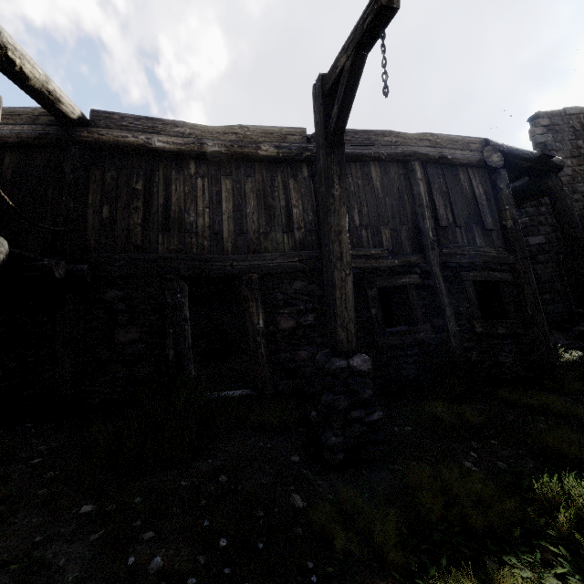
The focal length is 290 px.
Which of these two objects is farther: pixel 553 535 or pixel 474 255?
pixel 474 255

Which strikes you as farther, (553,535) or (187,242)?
(187,242)

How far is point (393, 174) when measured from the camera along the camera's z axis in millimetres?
6816

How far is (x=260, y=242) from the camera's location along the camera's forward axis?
5.93m

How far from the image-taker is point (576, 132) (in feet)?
43.4

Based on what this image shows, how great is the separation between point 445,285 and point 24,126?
29.0ft

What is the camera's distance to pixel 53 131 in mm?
5305

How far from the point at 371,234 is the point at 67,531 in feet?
20.8

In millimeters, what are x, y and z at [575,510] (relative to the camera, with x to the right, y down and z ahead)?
(2496, 1925, 2572)

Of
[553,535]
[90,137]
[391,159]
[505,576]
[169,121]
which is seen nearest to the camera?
[505,576]

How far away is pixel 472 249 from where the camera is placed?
22.5 ft

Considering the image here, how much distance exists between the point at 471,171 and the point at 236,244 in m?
6.08

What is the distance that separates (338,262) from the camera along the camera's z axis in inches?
146

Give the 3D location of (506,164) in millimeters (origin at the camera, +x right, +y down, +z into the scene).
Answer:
(5827, -3452, 7918)

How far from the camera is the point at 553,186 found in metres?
7.92

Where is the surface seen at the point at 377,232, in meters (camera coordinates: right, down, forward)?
(1.90, -1.33, 6.50)

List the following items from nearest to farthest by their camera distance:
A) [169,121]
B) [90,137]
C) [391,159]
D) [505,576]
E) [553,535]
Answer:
1. [505,576]
2. [553,535]
3. [90,137]
4. [169,121]
5. [391,159]

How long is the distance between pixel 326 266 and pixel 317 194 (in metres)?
3.00

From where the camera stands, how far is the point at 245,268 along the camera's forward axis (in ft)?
18.7

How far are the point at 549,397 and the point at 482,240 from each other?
358cm

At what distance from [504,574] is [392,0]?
4.58m

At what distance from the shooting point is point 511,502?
9.53ft

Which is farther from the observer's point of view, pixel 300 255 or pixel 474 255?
pixel 474 255
